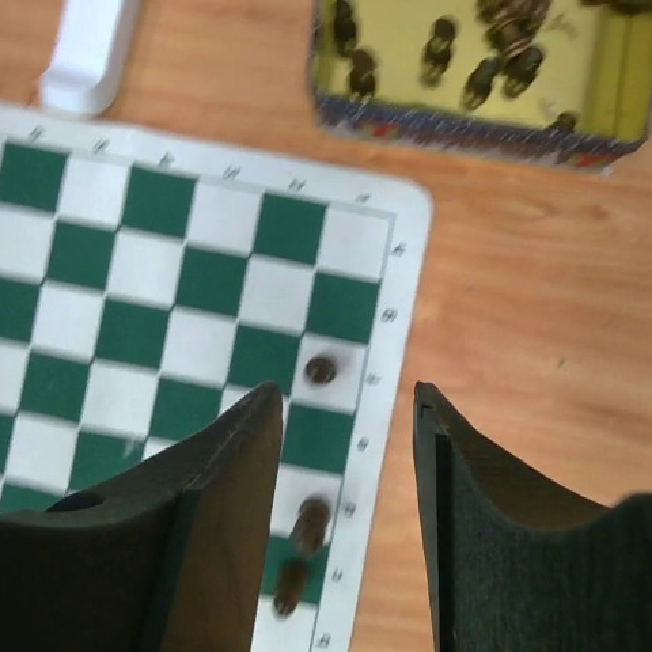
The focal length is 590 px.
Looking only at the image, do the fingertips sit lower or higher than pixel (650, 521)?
higher
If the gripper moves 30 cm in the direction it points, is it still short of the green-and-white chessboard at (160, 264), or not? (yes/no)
no
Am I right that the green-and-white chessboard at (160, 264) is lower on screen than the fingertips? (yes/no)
no
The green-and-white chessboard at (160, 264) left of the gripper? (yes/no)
yes
